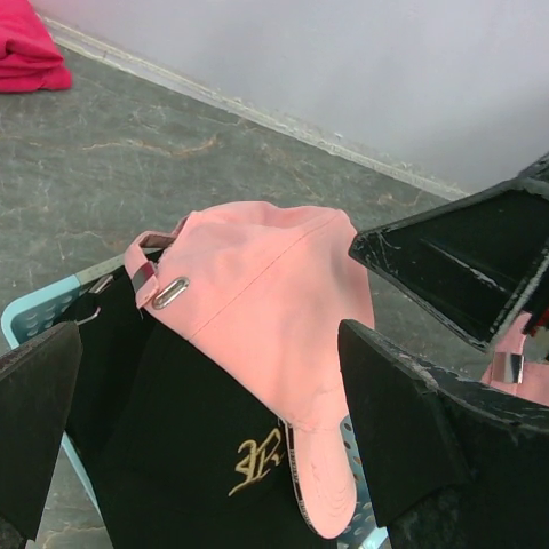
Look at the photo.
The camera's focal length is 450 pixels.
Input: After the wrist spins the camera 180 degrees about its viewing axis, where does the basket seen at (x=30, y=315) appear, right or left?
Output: Right
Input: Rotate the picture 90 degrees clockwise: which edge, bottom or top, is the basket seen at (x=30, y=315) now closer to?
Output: Top
